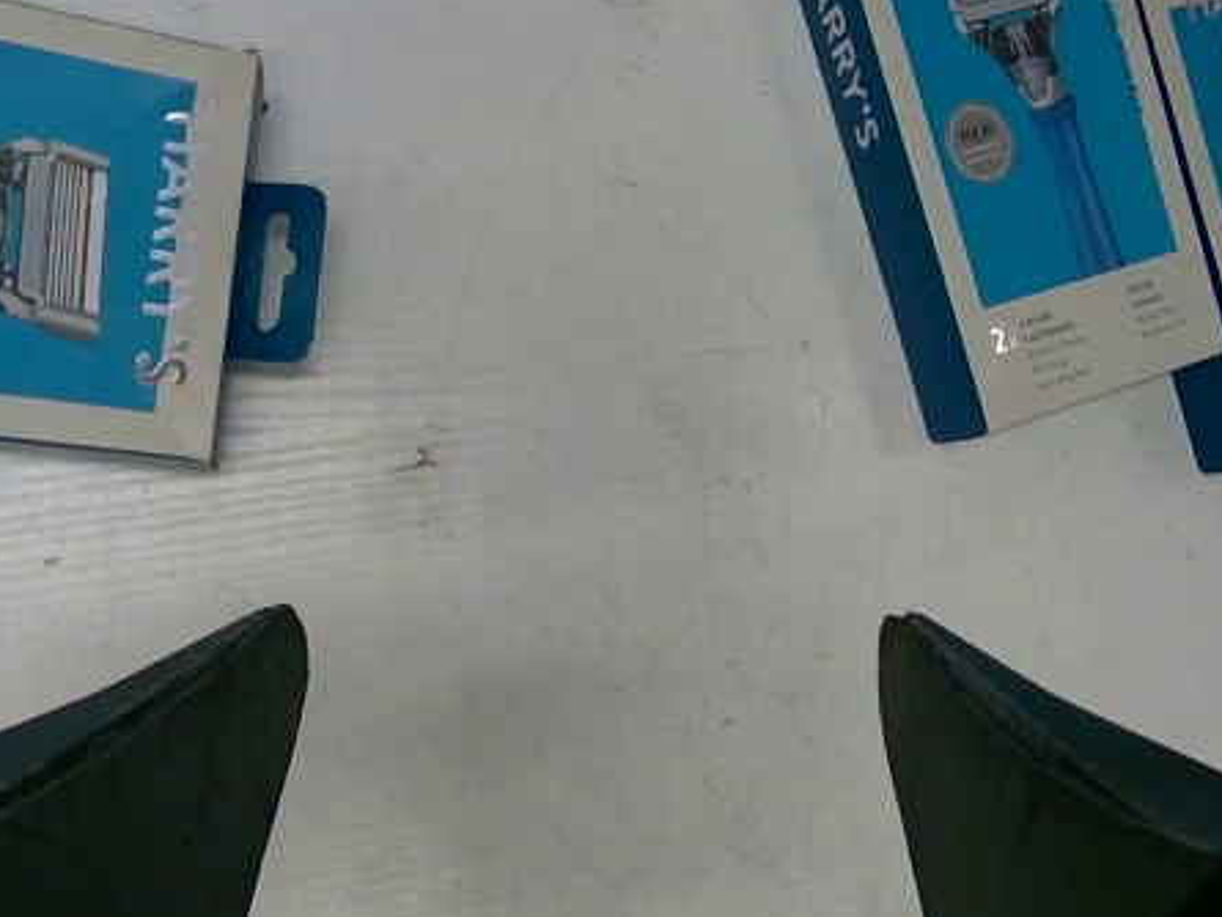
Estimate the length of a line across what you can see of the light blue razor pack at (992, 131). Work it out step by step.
True size ≈ 11.6 cm
Edge pixels: (853, 172), (1153, 84)
Size in the image = √((1153 - 853)² + (172 - 84)²) = 313 px
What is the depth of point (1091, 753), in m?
0.094
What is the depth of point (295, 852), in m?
0.317
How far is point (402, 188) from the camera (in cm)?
33.5
